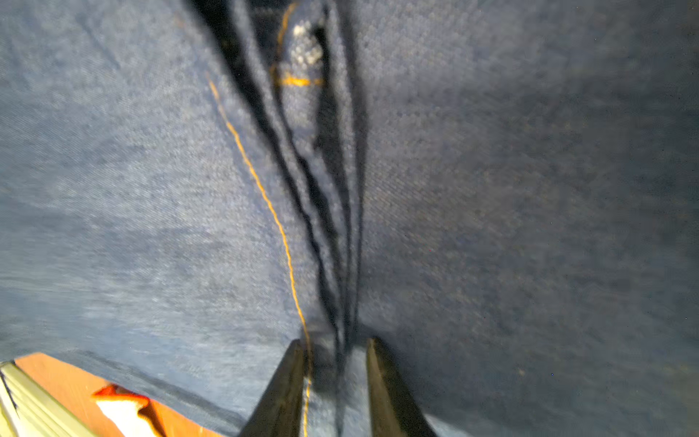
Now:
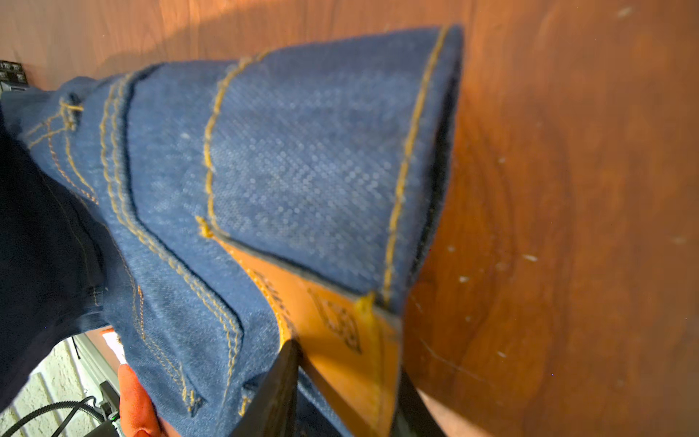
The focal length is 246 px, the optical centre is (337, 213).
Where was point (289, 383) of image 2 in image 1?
on the gripper
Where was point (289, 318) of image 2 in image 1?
moved
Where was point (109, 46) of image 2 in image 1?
out of view
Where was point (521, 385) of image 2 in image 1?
out of view
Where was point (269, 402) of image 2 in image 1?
on the gripper
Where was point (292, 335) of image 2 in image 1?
moved
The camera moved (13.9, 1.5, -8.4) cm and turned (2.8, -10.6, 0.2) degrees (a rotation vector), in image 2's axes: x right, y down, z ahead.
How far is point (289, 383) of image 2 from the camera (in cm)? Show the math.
Same point in image 1: it moves with the camera, so can't triangulate
Depth ≈ 7.0 cm
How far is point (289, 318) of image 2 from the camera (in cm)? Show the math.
Same point in image 1: it moved, so can't triangulate
Depth ≈ 8.7 cm
